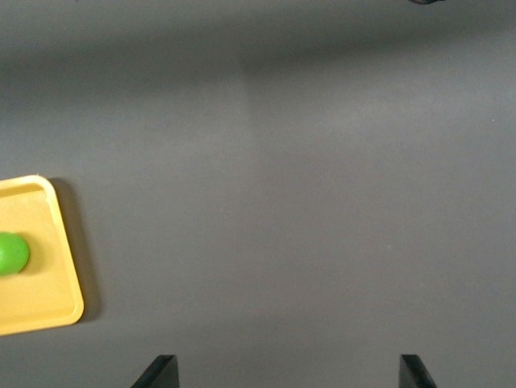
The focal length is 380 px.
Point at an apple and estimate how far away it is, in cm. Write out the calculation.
Pixel: (9, 253)
Edges: (11, 233), (11, 274)
Size in the image = 274 − 233 = 41 px
Physical size ≈ 7.1 cm
Distance = focal length × physical size ÷ size in the image = 380 × 7.1 ÷ 41 = 65.8 cm
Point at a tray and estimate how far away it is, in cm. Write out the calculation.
Pixel: (46, 292)
Edges: (38, 175), (38, 329)
Size in the image = 329 − 175 = 154 px
Physical size ≈ 27.8 cm
Distance = focal length × physical size ÷ size in the image = 380 × 27.8 ÷ 154 = 68.6 cm
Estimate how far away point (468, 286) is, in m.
0.644
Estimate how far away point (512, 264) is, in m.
0.635
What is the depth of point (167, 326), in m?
0.686
